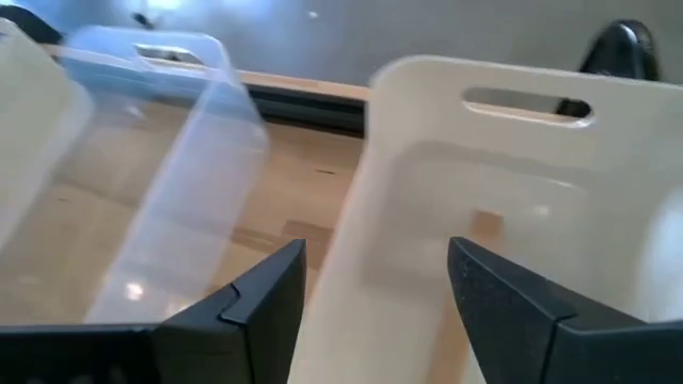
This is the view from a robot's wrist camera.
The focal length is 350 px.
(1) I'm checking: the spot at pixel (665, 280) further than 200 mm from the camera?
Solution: no
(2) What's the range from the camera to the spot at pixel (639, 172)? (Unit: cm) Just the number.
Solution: 16.7
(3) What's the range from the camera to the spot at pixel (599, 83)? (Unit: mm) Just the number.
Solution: 142
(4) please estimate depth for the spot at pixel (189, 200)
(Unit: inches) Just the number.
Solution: 7.5
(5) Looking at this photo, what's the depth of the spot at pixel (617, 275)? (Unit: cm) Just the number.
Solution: 17.4
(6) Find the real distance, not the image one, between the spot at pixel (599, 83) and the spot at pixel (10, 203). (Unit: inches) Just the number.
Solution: 15.8
